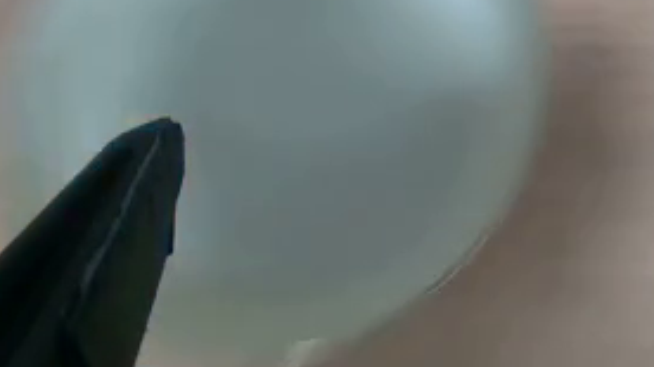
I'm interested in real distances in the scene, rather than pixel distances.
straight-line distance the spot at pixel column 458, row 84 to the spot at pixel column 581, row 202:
1.9 in
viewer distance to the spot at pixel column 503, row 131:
8.0 in
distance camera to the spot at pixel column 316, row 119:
8.9 in
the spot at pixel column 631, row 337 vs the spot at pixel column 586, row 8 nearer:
the spot at pixel column 631, row 337
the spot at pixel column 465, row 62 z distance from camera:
8.4 in
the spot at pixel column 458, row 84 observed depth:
8.3 in
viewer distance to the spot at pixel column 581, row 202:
8.2 in
